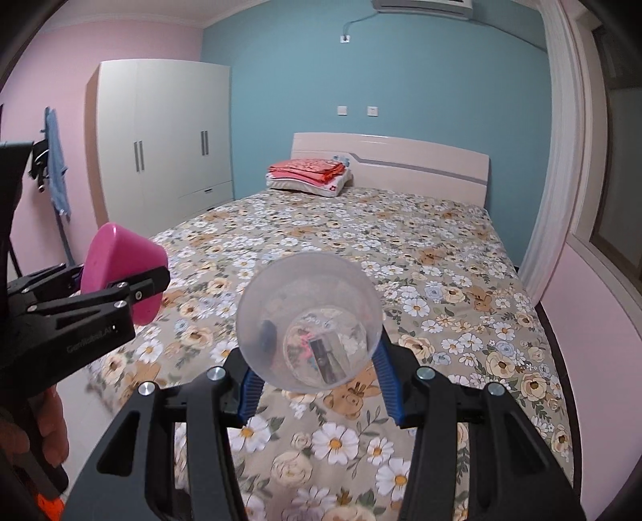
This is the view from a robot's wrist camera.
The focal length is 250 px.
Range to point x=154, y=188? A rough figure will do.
178 centimetres.
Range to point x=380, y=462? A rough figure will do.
30 centimetres.
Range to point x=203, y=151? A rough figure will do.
218 centimetres.
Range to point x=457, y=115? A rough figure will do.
151 centimetres.
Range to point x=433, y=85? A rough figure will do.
147 centimetres.
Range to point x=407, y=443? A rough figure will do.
33 centimetres.
